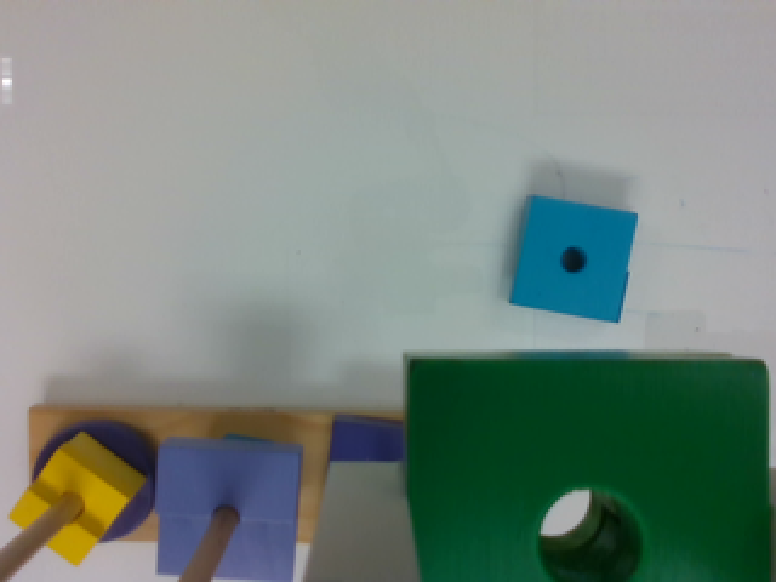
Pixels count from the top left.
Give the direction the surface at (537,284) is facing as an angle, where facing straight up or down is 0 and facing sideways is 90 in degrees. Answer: 4
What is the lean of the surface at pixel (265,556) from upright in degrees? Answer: 76
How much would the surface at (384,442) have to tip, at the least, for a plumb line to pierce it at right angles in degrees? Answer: 3
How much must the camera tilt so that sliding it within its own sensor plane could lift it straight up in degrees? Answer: 86
